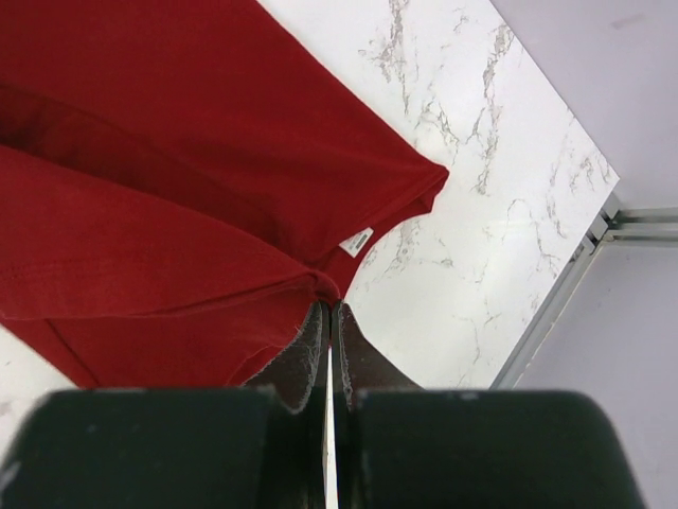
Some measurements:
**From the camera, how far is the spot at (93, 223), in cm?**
From the lens, the spot at (93, 223) is about 19.2 cm away.

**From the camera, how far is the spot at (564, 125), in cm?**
From the lens, the spot at (564, 125) is about 39.3 cm away.

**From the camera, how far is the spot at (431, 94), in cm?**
From the lens, the spot at (431, 94) is about 33.9 cm away.

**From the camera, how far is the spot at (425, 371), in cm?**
From the lens, the spot at (425, 371) is about 35.3 cm away.

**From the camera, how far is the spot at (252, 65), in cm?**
From the lens, the spot at (252, 65) is about 28.1 cm away.

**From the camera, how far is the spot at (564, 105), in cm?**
From the lens, the spot at (564, 105) is about 39.2 cm away.

